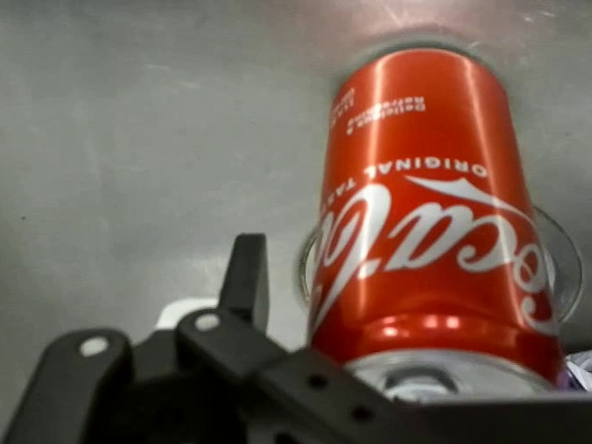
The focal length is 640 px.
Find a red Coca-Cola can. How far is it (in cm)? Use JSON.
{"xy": [431, 318], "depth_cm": 12.6}
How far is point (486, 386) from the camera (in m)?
0.12
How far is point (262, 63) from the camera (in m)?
0.20
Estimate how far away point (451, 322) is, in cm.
12.5
